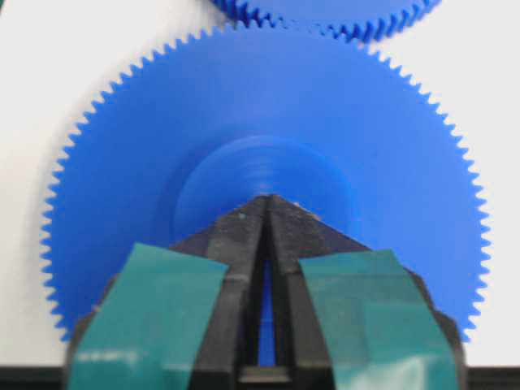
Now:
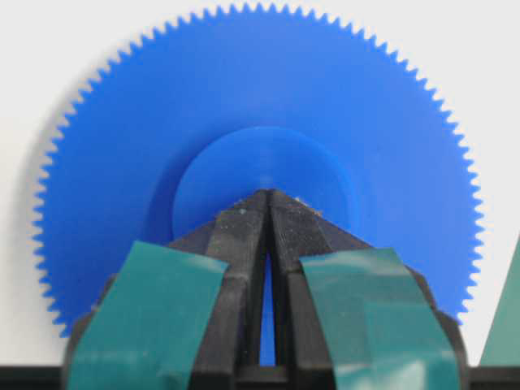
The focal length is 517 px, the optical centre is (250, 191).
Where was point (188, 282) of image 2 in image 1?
moved
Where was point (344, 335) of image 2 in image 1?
on the gripper
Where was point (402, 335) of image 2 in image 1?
on the gripper
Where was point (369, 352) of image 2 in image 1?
on the gripper
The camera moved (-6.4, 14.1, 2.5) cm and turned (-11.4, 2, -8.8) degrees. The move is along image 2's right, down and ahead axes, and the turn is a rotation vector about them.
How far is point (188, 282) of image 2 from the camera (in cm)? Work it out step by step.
Same point in image 1: it moved, so can't triangulate
Depth by eye ≈ 8.0 cm
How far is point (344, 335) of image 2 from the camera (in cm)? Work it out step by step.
Same point in image 1: it moves with the camera, so can't triangulate
Depth by eye ≈ 6.8 cm
